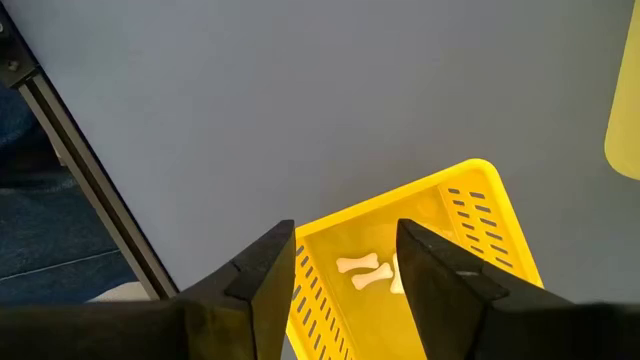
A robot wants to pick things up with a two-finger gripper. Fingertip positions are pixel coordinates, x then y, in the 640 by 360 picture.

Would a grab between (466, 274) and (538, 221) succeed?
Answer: Yes

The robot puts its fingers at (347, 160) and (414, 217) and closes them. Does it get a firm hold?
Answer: Yes

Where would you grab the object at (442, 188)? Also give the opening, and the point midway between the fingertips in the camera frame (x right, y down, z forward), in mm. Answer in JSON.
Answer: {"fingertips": [[412, 209], [432, 128]], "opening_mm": 42, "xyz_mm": [52, -5, 166]}

